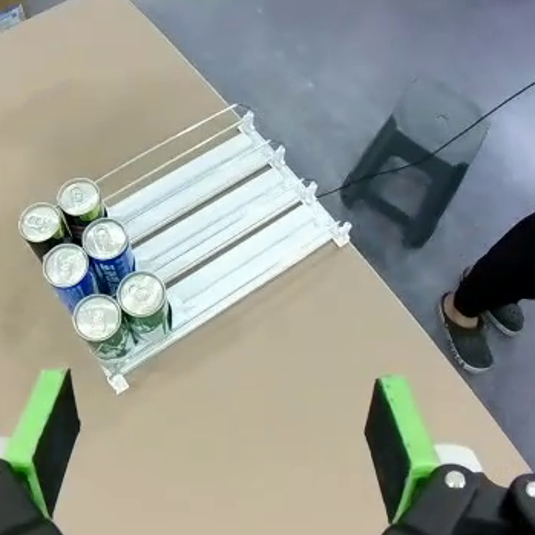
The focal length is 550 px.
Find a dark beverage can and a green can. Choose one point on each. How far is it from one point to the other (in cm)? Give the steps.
Dark beverage can: at (42, 226), depth ≈ 62.9 cm
Green can: at (141, 295), depth ≈ 58.0 cm
Difference in the image plane ≈ 14.5 cm
Depth difference = 62.9 − 58.0 = 4.9 cm
Straight-line distance = √(difference in the image plane² + depth difference²) = √(14.5² + 4.9²) = 15.3 cm
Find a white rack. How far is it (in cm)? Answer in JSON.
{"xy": [219, 218], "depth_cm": 77.2}
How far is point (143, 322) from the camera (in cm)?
59.2
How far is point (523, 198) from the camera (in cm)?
185.3
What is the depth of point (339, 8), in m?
2.219
